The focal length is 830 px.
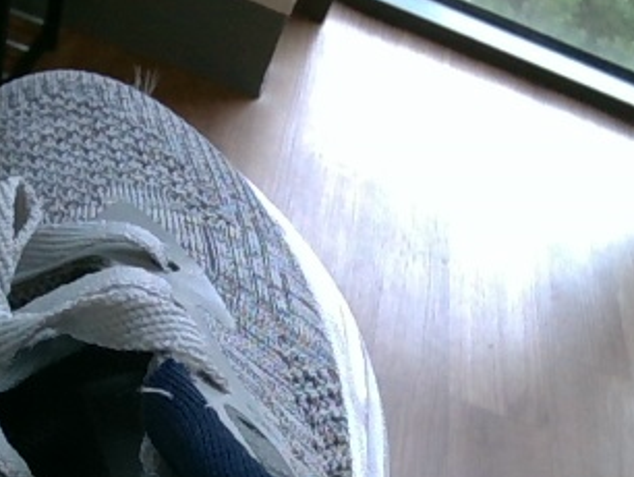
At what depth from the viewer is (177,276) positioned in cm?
13.0

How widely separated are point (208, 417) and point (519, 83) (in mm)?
1392

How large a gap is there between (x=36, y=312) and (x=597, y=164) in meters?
1.286

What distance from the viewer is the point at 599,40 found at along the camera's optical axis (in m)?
1.621

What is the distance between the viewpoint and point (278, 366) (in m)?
0.131

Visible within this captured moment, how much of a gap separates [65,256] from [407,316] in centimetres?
76.3

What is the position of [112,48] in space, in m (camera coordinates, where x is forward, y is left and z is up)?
(1.046, 0.258, 0.238)

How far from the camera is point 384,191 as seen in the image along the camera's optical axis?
1022 millimetres

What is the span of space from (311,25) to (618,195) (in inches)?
20.29

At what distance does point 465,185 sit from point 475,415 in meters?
0.386

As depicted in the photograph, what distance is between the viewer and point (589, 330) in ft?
3.207

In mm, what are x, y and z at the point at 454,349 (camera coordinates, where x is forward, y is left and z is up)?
(865, -142, -116)

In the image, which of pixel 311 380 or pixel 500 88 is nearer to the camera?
pixel 311 380

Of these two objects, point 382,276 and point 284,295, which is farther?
point 382,276

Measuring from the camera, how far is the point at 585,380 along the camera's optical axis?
911 millimetres

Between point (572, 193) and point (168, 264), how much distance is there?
3.740 ft

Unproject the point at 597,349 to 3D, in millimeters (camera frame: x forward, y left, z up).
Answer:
(960, -317, -128)

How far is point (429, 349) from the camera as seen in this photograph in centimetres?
85.0

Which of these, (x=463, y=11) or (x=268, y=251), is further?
(x=463, y=11)

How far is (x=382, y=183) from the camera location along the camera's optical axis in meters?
1.036

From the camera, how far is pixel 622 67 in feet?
5.203

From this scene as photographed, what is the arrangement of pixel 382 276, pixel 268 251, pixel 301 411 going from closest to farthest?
pixel 301 411, pixel 268 251, pixel 382 276

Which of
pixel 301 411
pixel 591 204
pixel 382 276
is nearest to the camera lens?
pixel 301 411
